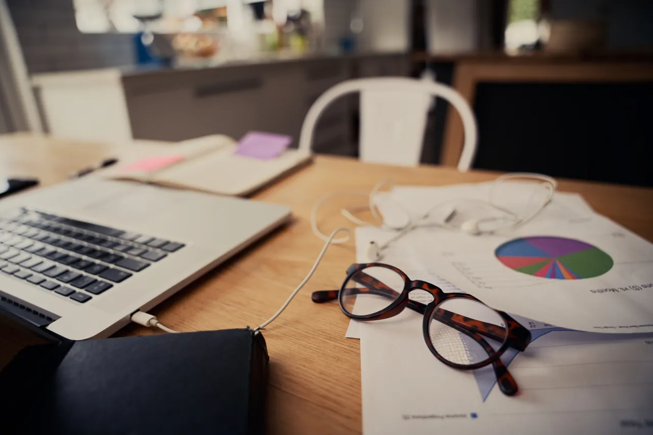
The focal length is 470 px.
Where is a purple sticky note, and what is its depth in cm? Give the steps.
Location: (262, 145)
Opposite edges: (235, 149), (292, 141)
Size in the image = √((292 - 235)² + (149 - 141)²) = 58 px
True size ≈ 7.6 cm
Depth = focal length × true size / size in the image = 470 × 7.6 / 58 = 61.6 cm
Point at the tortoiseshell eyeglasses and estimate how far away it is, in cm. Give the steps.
Location: (443, 317)
Opposite edges: (314, 292), (523, 351)
Size in the image = √((523 - 314)² + (351 - 292)²) = 217 px
True size ≈ 13.8 cm
Depth = focal length × true size / size in the image = 470 × 13.8 / 217 = 29.9 cm
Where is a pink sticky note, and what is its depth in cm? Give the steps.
Location: (153, 163)
Opposite edges: (123, 170), (183, 157)
Size in the image = √((183 - 123)² + (170 - 157)²) = 61 px
True size ≈ 7.5 cm
Depth = focal length × true size / size in the image = 470 × 7.5 / 61 = 57.8 cm
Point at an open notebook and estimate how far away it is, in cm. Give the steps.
Location: (210, 168)
Opposite edges: (106, 172), (310, 158)
Size in the image = √((310 - 106)² + (172 - 158)²) = 204 px
True size ≈ 24.6 cm
Depth = focal length × true size / size in the image = 470 × 24.6 / 204 = 56.7 cm
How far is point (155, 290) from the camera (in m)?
0.32
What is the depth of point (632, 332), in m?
0.28
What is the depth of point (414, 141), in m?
0.79
